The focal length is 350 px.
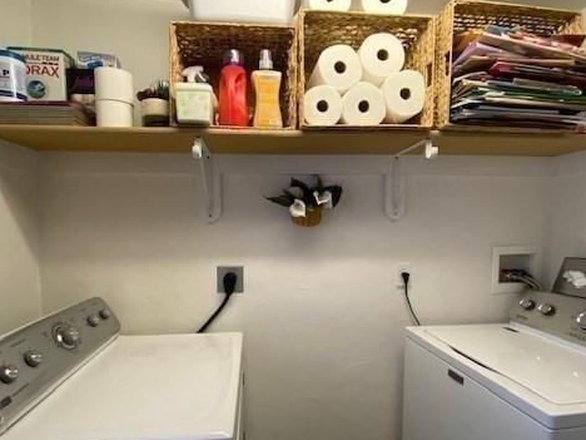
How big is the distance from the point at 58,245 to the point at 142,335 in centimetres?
49

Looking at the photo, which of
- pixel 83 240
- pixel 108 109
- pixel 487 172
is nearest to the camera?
pixel 108 109

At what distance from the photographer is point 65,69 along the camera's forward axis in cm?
112

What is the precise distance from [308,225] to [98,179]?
85cm

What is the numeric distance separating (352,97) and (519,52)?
0.54 meters

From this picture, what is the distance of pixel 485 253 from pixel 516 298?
256 mm

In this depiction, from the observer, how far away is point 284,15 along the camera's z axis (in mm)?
1096

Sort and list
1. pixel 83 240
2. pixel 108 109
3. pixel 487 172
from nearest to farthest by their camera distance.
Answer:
pixel 108 109 < pixel 83 240 < pixel 487 172

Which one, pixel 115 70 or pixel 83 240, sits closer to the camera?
pixel 115 70

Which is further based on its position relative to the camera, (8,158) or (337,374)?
(337,374)

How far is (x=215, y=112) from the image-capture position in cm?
113

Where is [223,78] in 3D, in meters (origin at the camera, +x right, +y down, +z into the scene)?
(-0.22, -0.45, 1.12)

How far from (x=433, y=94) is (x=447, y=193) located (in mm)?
547

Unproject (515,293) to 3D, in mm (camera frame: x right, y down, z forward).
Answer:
(1013, 344, 1610)

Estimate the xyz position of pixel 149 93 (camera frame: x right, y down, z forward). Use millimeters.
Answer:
(-462, -402, 1114)

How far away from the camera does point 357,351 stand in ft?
4.93

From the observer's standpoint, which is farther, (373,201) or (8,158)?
(373,201)

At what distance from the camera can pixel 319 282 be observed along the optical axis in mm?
1476

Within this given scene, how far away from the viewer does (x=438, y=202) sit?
5.09 ft

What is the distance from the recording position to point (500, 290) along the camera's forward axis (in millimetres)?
1592

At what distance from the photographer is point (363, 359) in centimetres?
151

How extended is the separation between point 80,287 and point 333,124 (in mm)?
1150

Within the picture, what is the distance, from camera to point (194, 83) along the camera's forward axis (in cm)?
104
